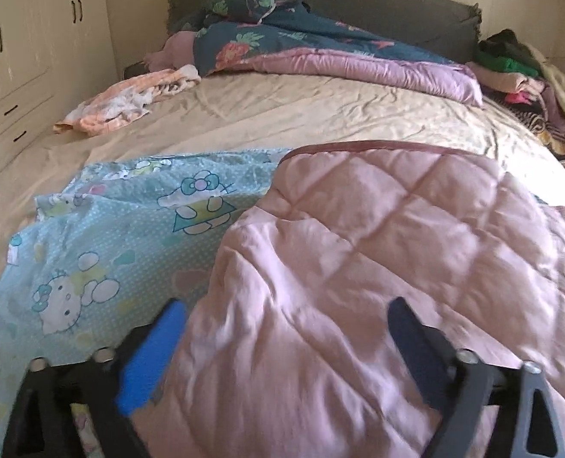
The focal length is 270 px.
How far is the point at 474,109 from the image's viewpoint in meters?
0.747

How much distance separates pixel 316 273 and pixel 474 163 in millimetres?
183

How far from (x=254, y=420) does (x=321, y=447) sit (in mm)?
30

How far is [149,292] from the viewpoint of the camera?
8.80 inches

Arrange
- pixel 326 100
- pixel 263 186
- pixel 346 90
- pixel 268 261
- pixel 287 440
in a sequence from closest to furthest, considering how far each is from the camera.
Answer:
pixel 287 440 < pixel 268 261 < pixel 263 186 < pixel 326 100 < pixel 346 90

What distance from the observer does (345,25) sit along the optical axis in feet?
3.012

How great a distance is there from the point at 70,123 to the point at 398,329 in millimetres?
940

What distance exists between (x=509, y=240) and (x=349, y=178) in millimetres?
137

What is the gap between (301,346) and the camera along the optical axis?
11.2cm

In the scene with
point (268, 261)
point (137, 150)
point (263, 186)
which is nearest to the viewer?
point (268, 261)

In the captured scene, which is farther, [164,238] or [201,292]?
[164,238]

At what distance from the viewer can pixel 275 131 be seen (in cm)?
47.7

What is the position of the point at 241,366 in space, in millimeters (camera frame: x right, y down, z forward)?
(-18, 61, 106)

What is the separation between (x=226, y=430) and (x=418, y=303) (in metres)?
0.114

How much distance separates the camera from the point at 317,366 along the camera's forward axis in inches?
4.09

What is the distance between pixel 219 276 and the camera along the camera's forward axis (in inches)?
5.93

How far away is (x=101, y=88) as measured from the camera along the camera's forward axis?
165.7 cm

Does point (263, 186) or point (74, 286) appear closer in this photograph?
point (74, 286)

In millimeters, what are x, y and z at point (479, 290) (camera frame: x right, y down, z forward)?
(113, 35, 119)

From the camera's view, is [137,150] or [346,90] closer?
[137,150]

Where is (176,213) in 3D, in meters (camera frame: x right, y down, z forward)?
(-0.124, -0.019, 0.292)

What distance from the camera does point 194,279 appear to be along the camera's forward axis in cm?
23.5

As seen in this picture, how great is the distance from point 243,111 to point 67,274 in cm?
49.6
